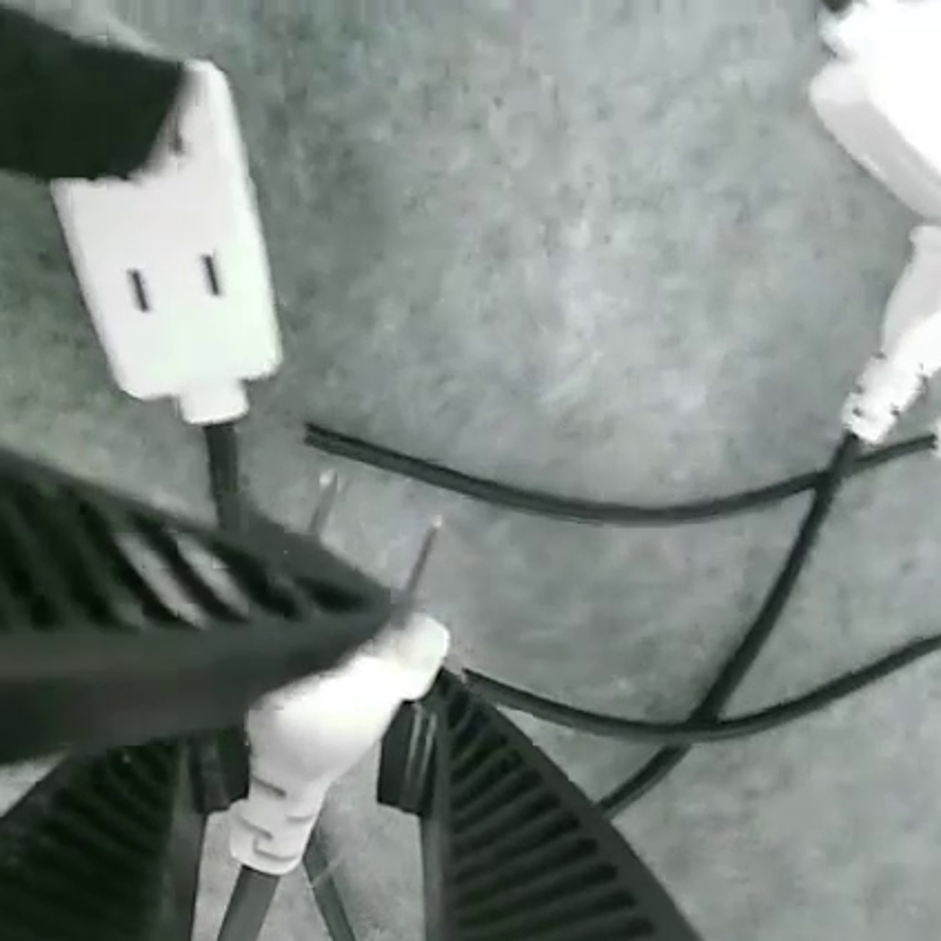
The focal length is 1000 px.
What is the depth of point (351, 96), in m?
0.17
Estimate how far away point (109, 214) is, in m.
0.16
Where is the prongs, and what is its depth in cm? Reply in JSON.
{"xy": [425, 553], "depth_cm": 20.4}
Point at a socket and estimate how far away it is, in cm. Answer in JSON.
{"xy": [165, 256], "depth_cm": 16.2}
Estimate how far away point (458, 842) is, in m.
0.10
